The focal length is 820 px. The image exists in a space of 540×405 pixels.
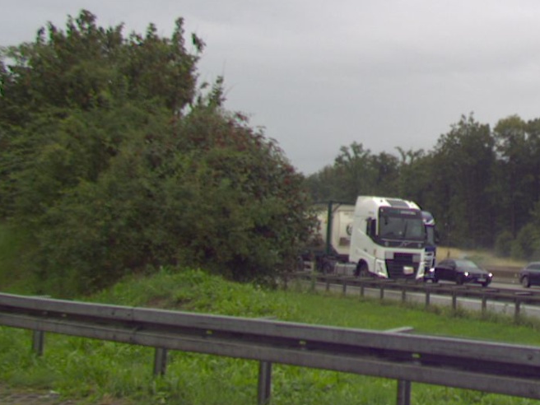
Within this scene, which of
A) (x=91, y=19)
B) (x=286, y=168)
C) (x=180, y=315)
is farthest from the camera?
(x=91, y=19)

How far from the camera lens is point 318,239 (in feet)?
48.0

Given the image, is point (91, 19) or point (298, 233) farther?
point (91, 19)

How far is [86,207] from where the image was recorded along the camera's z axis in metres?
14.0

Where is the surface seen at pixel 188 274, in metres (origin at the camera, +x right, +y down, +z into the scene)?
(-1.13, 1.02, 12.57)

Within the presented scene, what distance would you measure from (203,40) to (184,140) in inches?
253

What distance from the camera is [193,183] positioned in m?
13.7

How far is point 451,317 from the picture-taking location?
19887 mm

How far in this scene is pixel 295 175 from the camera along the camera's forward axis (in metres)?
15.1

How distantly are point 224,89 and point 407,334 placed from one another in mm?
7298

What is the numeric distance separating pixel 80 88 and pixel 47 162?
1.88m

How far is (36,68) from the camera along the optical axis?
1759 cm

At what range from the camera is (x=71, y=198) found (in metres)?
15.7

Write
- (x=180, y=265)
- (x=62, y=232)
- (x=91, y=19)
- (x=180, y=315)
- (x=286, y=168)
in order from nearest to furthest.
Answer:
(x=180, y=315), (x=180, y=265), (x=62, y=232), (x=286, y=168), (x=91, y=19)

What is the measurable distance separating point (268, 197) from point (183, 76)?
3.88m

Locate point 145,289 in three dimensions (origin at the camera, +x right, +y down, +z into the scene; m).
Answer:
(-1.68, 1.19, 12.26)

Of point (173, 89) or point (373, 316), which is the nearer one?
point (173, 89)

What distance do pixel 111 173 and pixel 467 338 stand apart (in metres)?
7.93

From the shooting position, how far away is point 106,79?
16.2 metres

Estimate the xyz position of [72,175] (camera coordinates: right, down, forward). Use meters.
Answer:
(-3.43, -0.47, 15.93)

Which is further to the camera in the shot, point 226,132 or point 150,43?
point 150,43

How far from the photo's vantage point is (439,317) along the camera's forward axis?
67.6 feet

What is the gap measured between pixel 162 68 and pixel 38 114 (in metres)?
2.69
